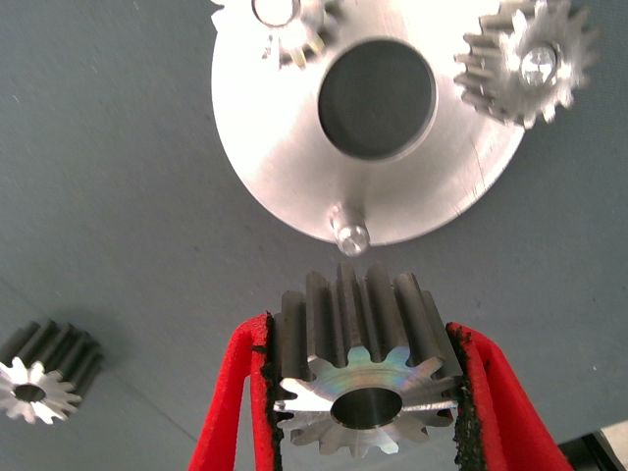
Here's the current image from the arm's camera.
[request] When the smaller gear @ [526, 63] is pulled away from the larger gear @ [369, 373], which side of the smaller gear @ [526, 63] goes first, right or left?
[reply] right
[request] In the camera view, does sliding the smaller gear @ [526, 63] toward the larger gear @ [369, 373] mean moving it left or right?
[reply] left
